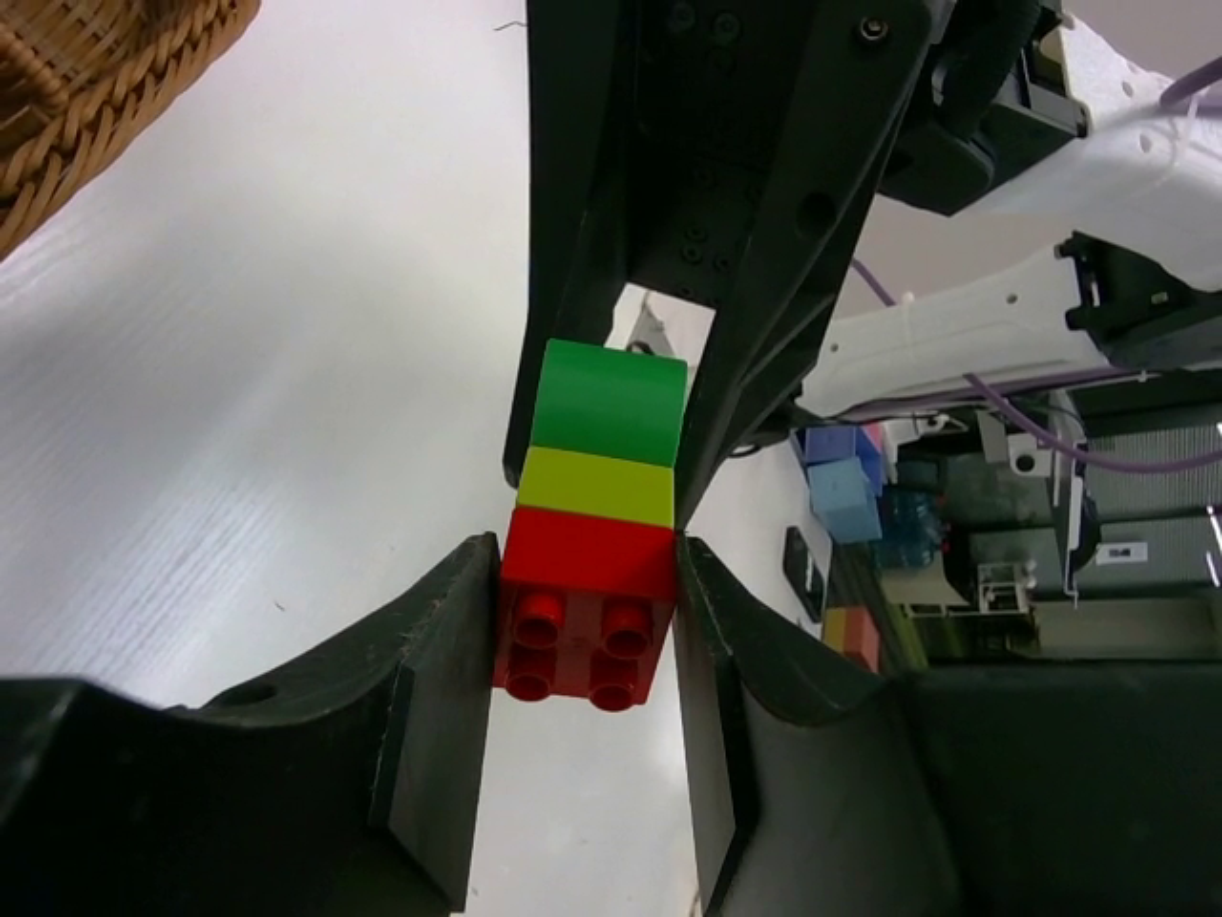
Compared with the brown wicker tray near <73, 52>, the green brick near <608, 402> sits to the right in the photo.
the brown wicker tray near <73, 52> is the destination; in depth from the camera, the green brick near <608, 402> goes farther
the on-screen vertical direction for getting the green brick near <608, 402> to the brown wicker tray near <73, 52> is up
